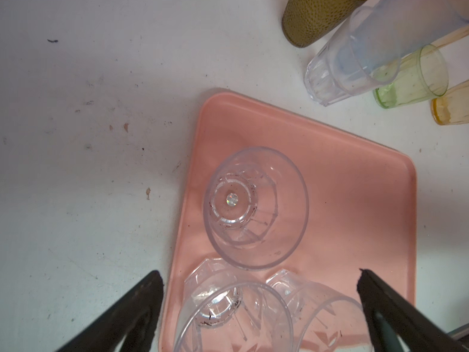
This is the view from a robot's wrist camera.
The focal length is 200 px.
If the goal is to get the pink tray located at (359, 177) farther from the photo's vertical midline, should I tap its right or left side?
Left

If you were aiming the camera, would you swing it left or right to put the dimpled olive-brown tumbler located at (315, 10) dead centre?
Right

